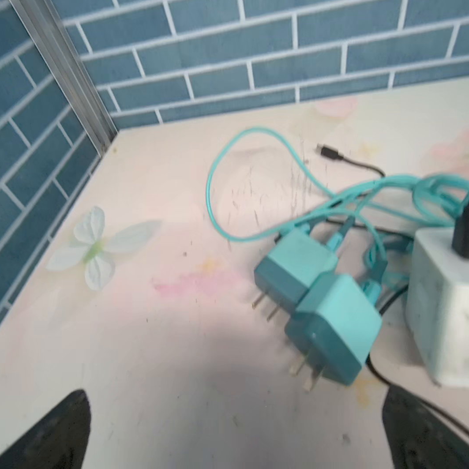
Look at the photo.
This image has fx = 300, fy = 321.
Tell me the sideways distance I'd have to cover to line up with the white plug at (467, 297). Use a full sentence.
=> The side-to-side move that centers the gripper on the white plug at (467, 297) is 4.1 in to the right.
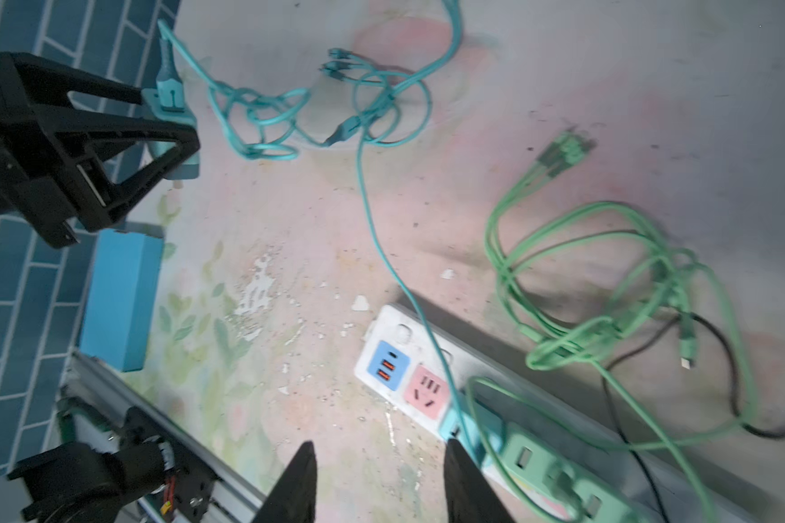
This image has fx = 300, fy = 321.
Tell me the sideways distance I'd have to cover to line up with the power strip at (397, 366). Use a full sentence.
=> The side-to-side move that centers the gripper on the power strip at (397, 366) is 0.9 in to the right.
